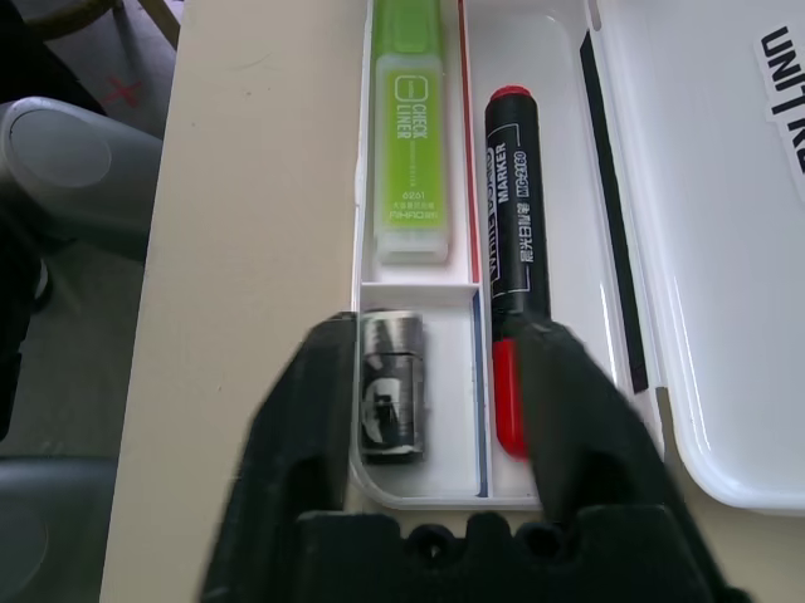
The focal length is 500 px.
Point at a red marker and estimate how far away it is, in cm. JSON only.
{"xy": [515, 269], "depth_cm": 14.9}
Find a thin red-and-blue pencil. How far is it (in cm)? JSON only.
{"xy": [478, 378], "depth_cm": 14.8}
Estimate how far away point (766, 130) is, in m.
0.131
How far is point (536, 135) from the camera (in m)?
0.166
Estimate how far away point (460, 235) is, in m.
0.163
